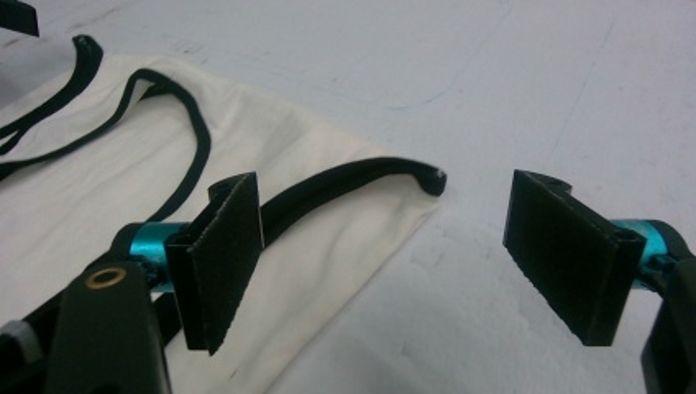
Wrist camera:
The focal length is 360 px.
<question>Report the depth value at the spot at pixel (598, 99).</question>
<answer>8.1 inches</answer>
<question>Report the depth value at the spot at pixel (320, 27).</question>
<answer>12.1 inches</answer>
<question>Report the depth value at the spot at pixel (311, 345).</question>
<answer>5.5 inches</answer>
<question>Report the depth value at the spot at pixel (117, 87).</question>
<answer>11.4 inches</answer>
<question>Report the depth value at the spot at pixel (435, 302).</question>
<answer>5.7 inches</answer>
<question>Report the depth value at the spot at pixel (563, 348).</question>
<answer>5.0 inches</answer>
<question>what depth is the spot at pixel (228, 220) at</question>
<answer>3.3 inches</answer>
